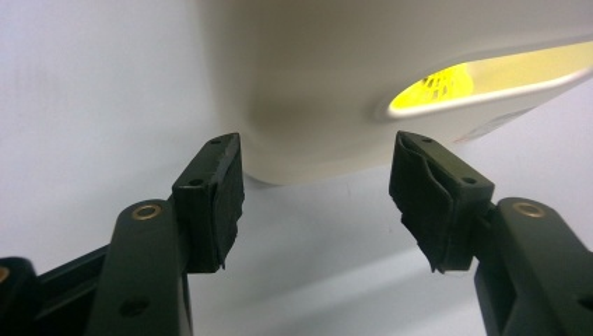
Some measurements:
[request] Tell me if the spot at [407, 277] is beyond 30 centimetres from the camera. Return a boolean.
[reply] False
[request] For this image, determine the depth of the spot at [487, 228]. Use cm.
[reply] Around 7.3 centimetres.
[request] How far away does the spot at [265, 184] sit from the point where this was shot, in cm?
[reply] Around 16.9 centimetres.
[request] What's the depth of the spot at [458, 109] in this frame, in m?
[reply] Around 0.104 metres.
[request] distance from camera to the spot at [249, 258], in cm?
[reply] Around 15.5 centimetres.
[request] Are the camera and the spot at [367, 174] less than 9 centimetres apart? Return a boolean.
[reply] False
